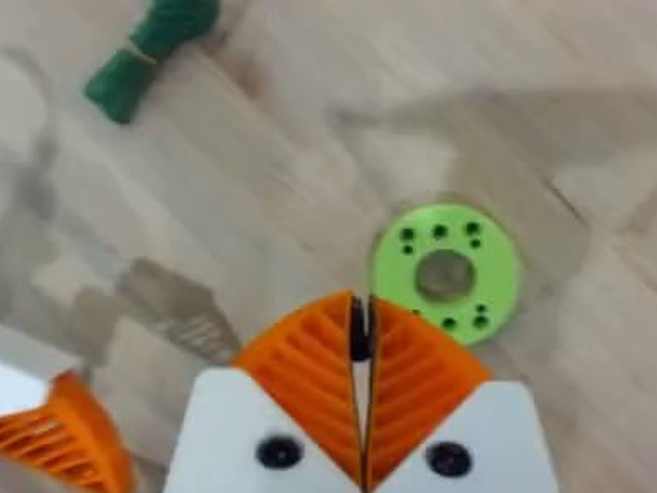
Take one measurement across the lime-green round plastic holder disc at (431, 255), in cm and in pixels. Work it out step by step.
Physical size: about 8.9 cm
Edges: (386, 230), (516, 303)
Size in the image = sqrt((516 - 386)^2 + (303 - 230)^2) = 149 px
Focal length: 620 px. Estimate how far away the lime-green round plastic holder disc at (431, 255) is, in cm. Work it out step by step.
Depth = focal length * physical size / size in the image = 620 * 8.9 / 149 = 37.0 cm
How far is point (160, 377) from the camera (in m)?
0.427
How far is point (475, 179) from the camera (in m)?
0.371
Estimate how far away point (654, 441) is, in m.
0.402
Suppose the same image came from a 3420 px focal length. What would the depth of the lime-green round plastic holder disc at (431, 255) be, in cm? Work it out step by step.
Depth = focal length * physical size / size in the image = 3420 * 8.9 / 149 = 204.3 cm
